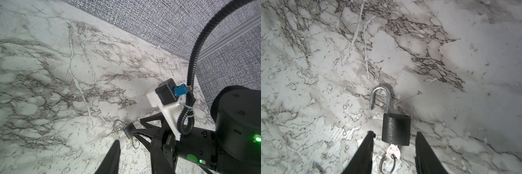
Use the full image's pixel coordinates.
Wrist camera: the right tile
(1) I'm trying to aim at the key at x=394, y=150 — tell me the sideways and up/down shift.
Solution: Left: 1 mm and down: 48 mm
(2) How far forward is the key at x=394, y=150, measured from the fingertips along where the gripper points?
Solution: 20 mm
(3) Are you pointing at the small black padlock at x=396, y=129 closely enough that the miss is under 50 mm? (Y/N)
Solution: Y
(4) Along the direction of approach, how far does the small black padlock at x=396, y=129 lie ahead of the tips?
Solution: 26 mm
